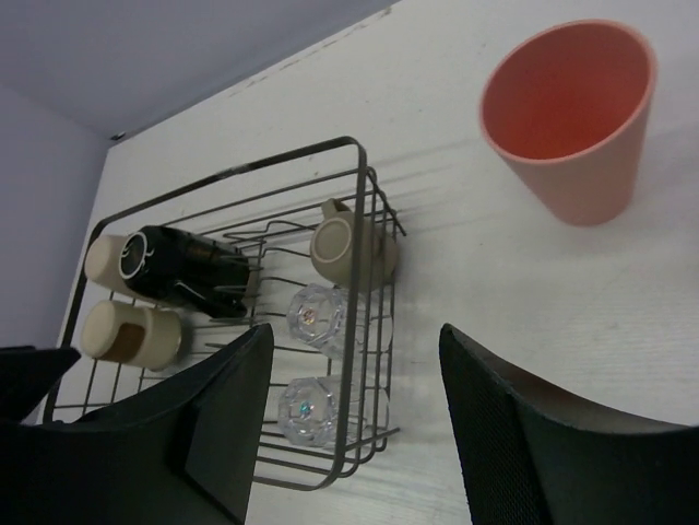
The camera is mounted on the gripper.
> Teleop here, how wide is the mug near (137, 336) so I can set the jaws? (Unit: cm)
6.5 centimeters
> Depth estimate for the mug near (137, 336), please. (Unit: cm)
47.0 centimeters
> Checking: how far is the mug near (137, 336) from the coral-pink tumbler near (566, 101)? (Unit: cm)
46.4 centimeters
